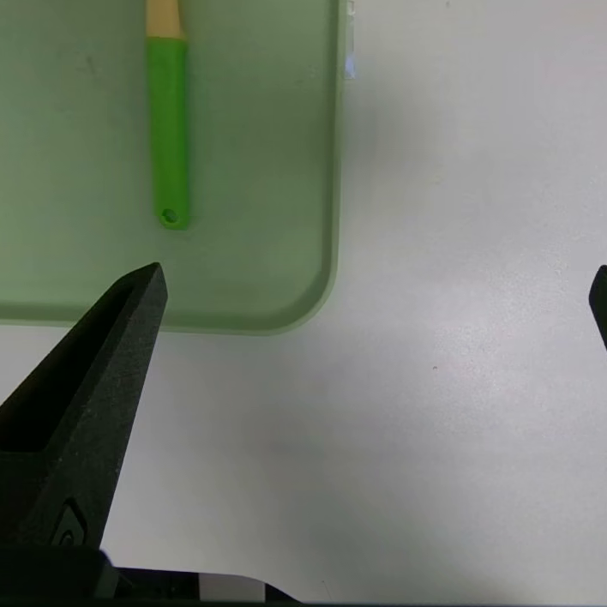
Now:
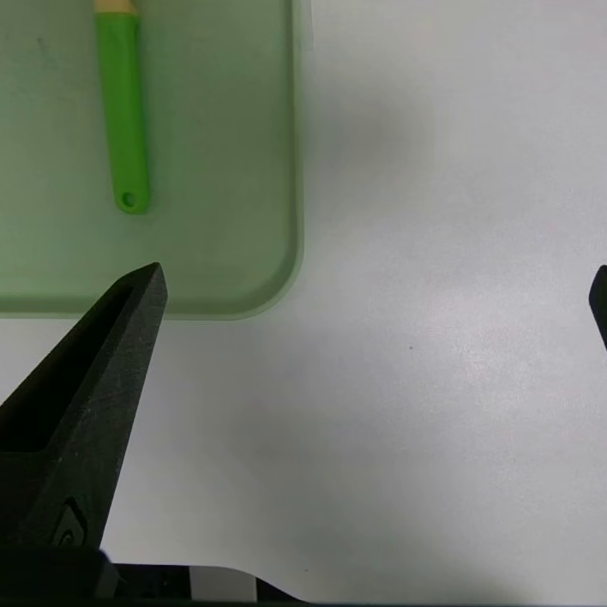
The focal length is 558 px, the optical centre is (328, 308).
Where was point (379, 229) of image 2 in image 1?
[406, 250]
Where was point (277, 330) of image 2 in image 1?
[304, 343]
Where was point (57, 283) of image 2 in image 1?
[93, 291]
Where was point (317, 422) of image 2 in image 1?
[338, 432]
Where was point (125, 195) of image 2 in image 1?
[166, 212]
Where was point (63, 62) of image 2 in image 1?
[112, 80]
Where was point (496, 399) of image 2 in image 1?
[510, 416]
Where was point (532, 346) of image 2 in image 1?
[547, 366]
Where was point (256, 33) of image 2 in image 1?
[299, 61]
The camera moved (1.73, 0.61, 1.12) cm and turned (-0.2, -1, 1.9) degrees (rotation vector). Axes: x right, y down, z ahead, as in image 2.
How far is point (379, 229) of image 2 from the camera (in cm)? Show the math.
Same point in image 1: (406, 250)
Lens distortion: small
With the camera's turn undone = (406, 250) rotated by (0.2, 1, -1.9) degrees = (414, 245)
Parallax in x = 414 - 379 = 35 px
Pixels from centre = 414 - 328 = 86 px
Depth = (focal length * move right - pixels from centre * move ahead) / parallax = (558 * 1.73 - 86 * 1.12) / 35 = (965.34 - 96.32) / 35 = 869.02 / 35 = 24.8 cm
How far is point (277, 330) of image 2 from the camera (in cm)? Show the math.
Same point in image 1: (304, 343)
Lens distortion: small
With the camera's turn undone = (304, 343) rotated by (0.2, 1, -1.9) degrees = (315, 342)
Parallax in x = 315 - 277 = 38 px
Pixels from centre = 315 - 328 = -13 px
Depth = (focal length * move right - pixels from centre * move ahead) / parallax = (558 * 1.73 - (-13) * 1.12) / 38 = (965.34 - (-14.56)) / 38 = 979.9 / 38 = 25.8 cm
